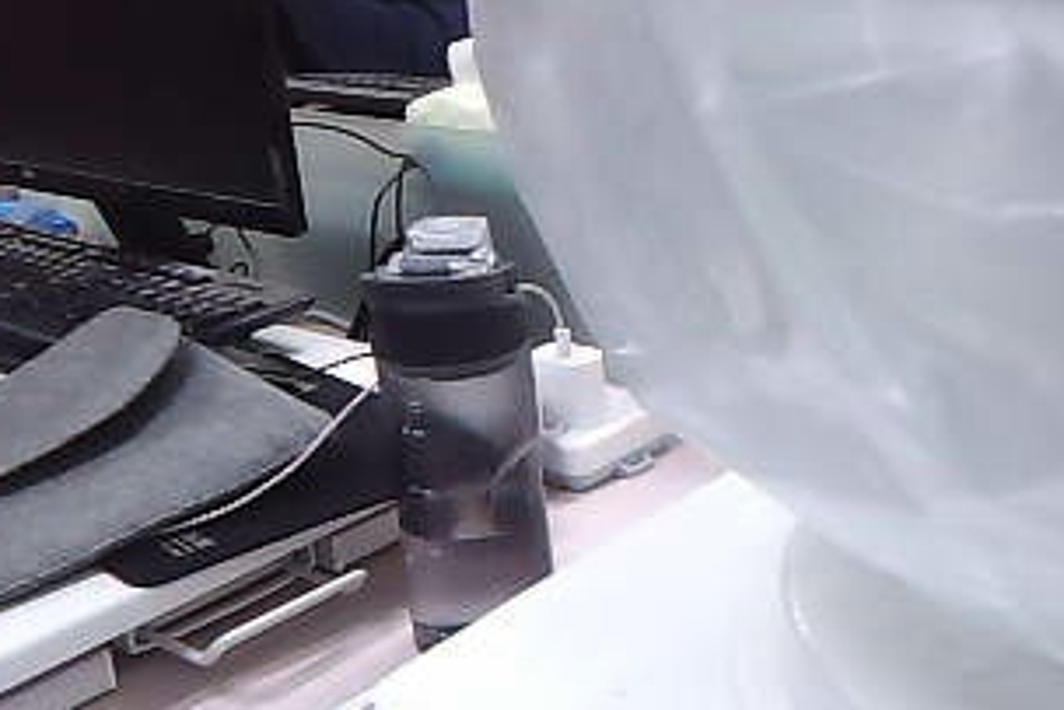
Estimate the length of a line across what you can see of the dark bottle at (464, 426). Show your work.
Actual span ≈ 6.2 cm
Endpoints: (399, 436), (538, 416)
Apparent span = √((538 − 399)² + (436 − 416)²) = 140 px
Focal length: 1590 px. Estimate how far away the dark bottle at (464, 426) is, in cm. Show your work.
Distance = focal length × actual span / apparent span = 1590 × 6.2 / 140 = 70.4 cm
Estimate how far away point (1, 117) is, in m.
1.081
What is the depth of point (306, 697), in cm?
73.3
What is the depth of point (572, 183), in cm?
26.6
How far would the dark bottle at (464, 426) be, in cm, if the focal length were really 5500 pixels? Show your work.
Distance = focal length × actual span / apparent span = 5500 × 6.2 / 140 = 243.6 cm
